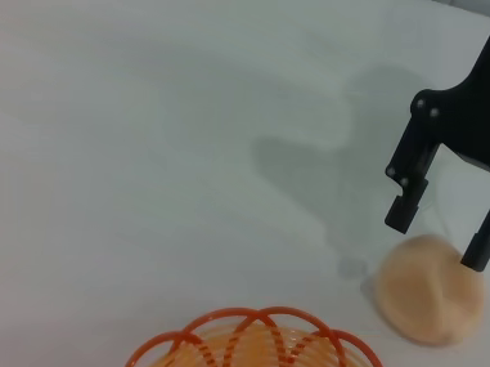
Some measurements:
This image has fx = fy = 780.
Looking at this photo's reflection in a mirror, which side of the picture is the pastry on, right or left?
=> Left.
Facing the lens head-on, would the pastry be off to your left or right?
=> Left.
